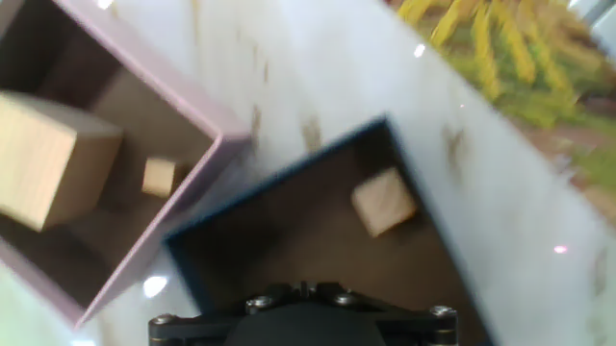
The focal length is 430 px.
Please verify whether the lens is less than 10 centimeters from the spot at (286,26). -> No
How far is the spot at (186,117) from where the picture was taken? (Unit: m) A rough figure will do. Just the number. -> 0.31
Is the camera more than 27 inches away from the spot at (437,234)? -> No
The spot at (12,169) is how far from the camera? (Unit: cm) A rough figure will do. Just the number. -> 26
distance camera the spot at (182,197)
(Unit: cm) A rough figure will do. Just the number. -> 25
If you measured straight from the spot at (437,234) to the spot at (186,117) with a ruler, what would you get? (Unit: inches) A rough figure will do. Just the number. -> 8
